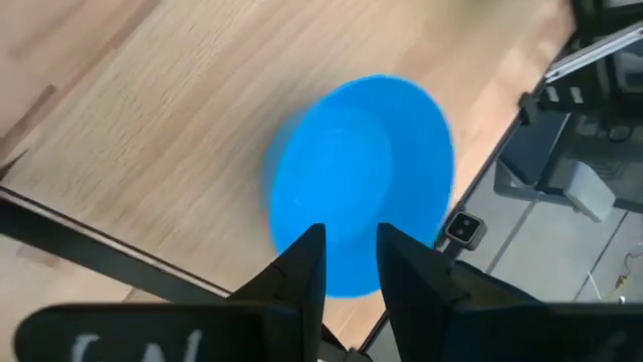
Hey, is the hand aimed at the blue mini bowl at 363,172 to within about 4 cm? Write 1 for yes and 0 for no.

1

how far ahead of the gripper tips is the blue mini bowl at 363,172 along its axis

10.4 cm

